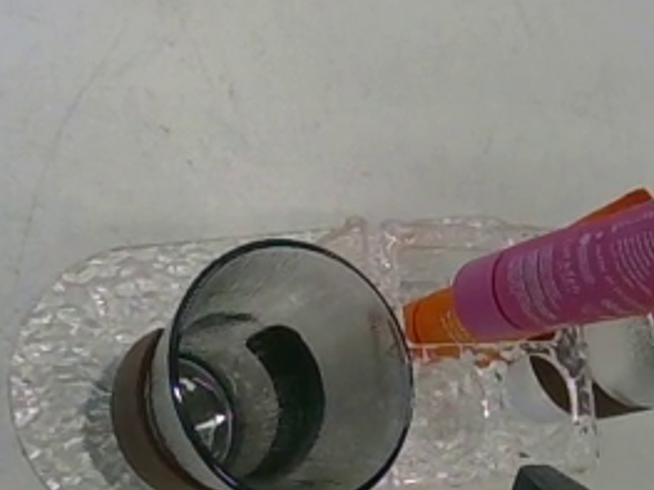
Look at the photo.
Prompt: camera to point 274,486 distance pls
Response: Roughly 30.3 centimetres

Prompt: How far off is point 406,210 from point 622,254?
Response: Roughly 20.0 centimetres

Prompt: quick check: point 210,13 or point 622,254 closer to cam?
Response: Point 622,254

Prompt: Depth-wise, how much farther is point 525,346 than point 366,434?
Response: Roughly 12.4 centimetres

